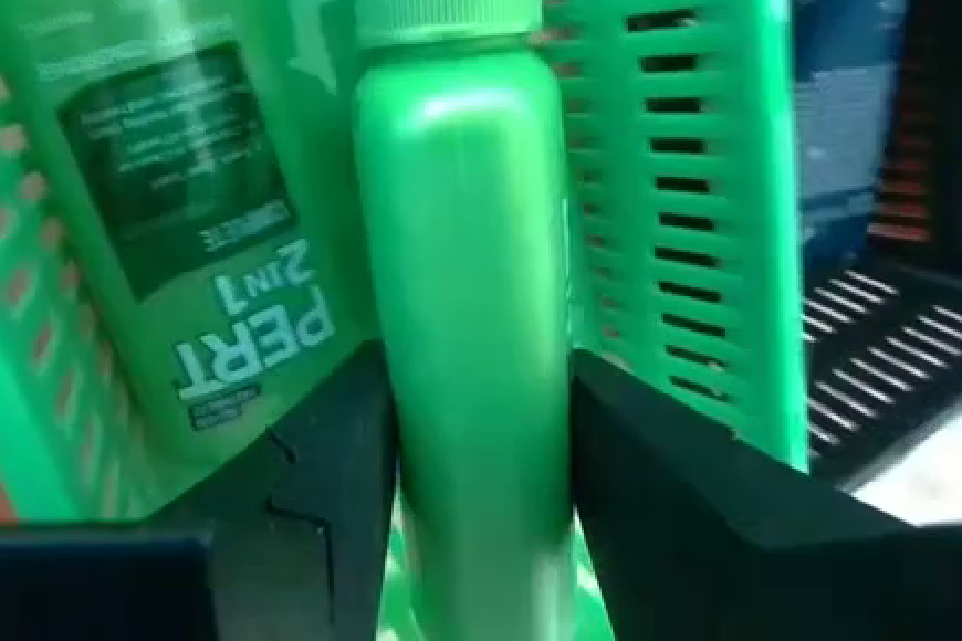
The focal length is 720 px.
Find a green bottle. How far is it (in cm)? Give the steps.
Pixel: (458, 135)
Edge pixels: (375, 272), (565, 262)
Span in pixels = sqrt((565 - 375)^2 + (272 - 262)^2) = 190 px
Actual span ≈ 2.2 cm
Depth = focal length * actual span / span in pixels = 720 * 2.2 / 190 = 8.3 cm
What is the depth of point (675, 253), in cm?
14.1
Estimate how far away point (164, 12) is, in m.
0.101
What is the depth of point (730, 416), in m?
0.143
